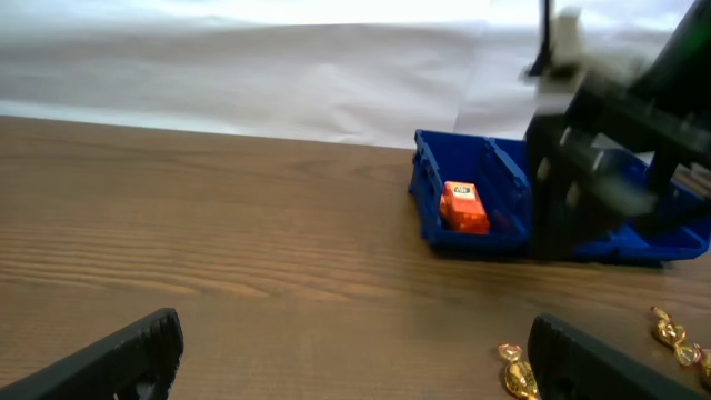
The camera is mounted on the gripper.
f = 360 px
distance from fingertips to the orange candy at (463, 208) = 12.7 in
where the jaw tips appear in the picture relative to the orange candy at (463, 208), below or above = below
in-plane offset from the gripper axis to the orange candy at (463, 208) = 4.2 in to the right and 4.2 in down
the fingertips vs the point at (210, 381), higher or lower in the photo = higher
